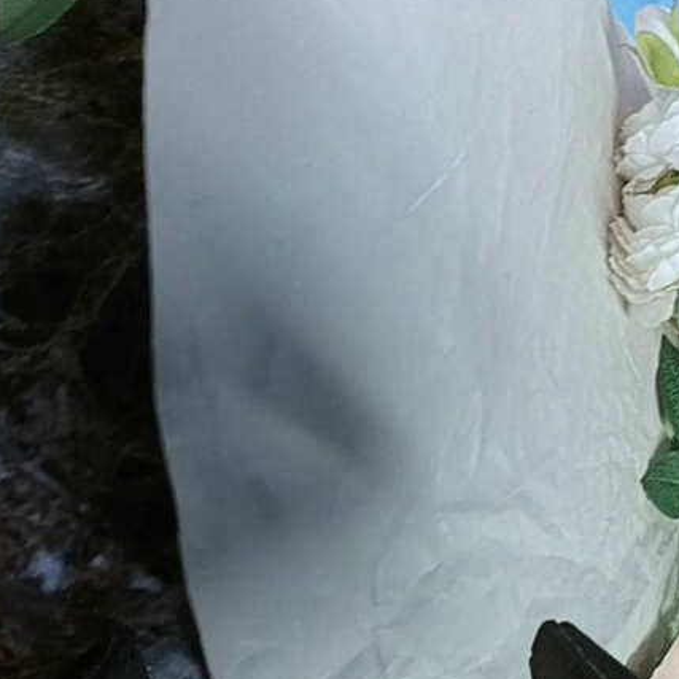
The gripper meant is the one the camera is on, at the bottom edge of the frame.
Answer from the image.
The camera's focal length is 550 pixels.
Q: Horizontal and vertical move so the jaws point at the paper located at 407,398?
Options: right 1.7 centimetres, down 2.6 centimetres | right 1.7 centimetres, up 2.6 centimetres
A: right 1.7 centimetres, up 2.6 centimetres
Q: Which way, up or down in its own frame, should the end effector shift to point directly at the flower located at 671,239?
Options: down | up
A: up
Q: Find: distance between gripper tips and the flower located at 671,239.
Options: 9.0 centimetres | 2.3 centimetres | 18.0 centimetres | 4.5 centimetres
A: 18.0 centimetres
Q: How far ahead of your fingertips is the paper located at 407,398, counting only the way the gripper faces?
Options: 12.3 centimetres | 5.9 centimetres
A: 5.9 centimetres
